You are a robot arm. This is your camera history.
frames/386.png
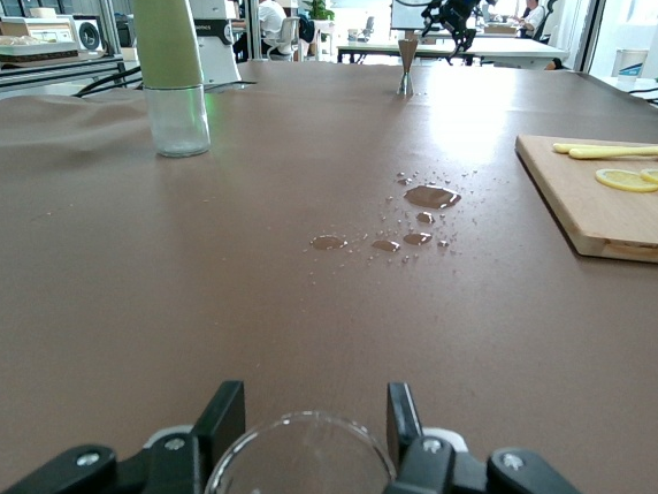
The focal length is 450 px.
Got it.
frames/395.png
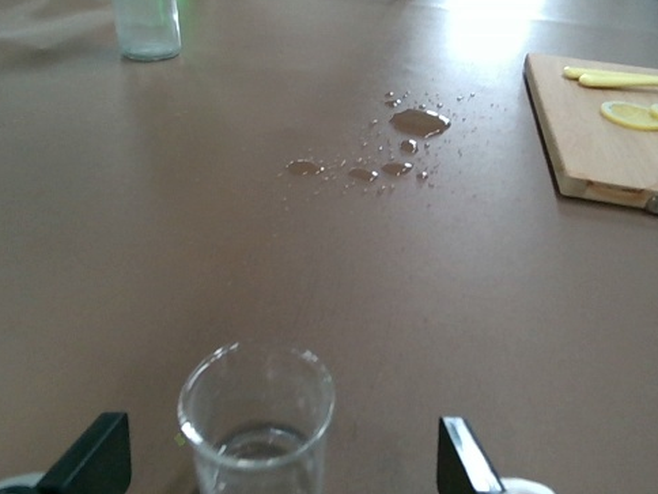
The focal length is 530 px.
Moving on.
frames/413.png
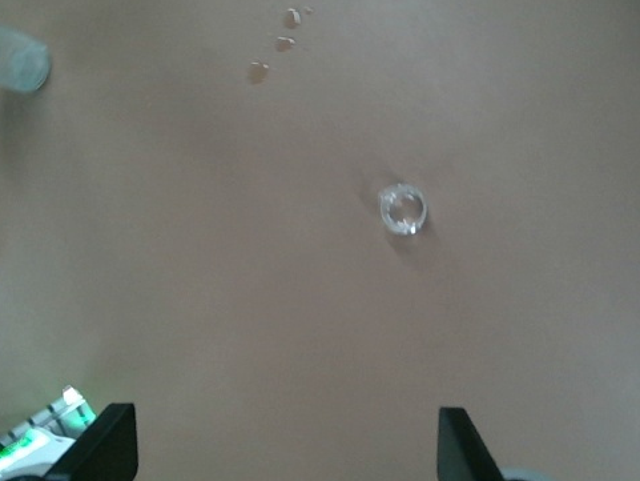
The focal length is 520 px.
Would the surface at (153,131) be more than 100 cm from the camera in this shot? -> no
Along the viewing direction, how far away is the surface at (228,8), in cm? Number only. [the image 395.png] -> 81.4
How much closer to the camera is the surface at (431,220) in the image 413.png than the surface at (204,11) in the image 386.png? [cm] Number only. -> 43.7
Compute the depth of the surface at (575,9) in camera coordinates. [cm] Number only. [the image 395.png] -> 96.5
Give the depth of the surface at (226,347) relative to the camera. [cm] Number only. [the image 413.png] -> 63.2
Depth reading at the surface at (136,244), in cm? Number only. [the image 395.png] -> 32.0
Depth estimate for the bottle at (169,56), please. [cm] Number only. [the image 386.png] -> 52.5
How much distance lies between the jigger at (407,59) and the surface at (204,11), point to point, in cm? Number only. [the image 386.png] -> 47.0
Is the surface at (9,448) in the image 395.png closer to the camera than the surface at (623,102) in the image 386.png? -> yes
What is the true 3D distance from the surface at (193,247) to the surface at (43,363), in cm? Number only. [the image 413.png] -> 27.8
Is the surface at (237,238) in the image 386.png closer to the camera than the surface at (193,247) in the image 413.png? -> yes
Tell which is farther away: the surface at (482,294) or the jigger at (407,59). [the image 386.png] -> jigger at (407,59)
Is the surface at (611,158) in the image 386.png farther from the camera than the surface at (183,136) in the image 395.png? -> yes
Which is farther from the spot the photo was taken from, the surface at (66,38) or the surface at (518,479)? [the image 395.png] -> surface at (66,38)
